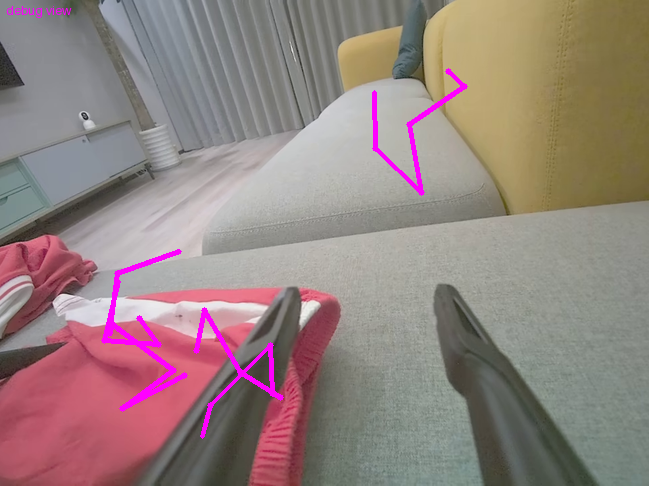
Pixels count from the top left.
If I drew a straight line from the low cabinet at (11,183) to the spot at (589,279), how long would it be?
2.72 meters.

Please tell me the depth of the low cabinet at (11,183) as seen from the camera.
2.06 meters.

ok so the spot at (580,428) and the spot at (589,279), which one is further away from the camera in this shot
The spot at (589,279).

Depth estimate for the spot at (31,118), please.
2.53 meters.

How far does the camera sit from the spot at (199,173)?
2.88 meters.

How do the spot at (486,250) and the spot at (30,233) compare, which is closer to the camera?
The spot at (486,250).

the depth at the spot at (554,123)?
0.40 meters.

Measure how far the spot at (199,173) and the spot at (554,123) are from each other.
2.83 meters.

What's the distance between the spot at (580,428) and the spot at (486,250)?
0.18 meters.

